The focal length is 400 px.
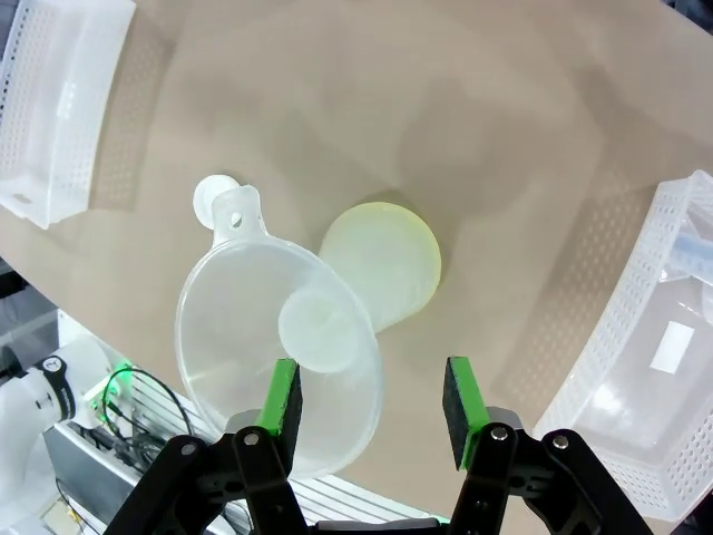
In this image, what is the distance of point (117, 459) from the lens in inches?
27.90

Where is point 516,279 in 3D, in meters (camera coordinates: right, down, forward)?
(0.134, 0.004, 0.327)

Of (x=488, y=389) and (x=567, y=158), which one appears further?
(x=488, y=389)

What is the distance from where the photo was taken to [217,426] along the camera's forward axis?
0.179 m

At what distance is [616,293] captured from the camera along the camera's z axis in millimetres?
299

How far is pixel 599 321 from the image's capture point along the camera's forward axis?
313 mm

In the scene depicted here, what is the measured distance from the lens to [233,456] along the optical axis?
0.309 feet

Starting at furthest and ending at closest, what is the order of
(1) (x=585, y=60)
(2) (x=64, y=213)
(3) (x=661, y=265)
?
1. (2) (x=64, y=213)
2. (1) (x=585, y=60)
3. (3) (x=661, y=265)

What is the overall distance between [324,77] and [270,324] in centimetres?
23.7

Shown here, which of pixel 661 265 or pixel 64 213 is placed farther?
pixel 64 213

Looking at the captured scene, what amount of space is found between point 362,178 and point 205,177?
0.161m

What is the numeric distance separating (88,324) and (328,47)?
0.474 meters

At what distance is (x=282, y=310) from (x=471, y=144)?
0.214 metres

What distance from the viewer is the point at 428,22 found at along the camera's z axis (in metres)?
0.291

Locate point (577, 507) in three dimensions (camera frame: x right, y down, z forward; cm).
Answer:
(5.4, 5.8, 7.7)

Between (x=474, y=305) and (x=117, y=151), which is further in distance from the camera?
(x=117, y=151)

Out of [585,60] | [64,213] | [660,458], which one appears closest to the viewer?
[585,60]

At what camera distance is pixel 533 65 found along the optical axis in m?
0.280

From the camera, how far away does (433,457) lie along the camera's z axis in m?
0.389

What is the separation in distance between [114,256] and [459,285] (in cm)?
39.9

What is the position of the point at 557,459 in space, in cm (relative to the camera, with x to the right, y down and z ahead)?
(5.1, 4.8, 8.8)

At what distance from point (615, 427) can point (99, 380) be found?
80.5 cm

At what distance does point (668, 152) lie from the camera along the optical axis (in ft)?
0.870
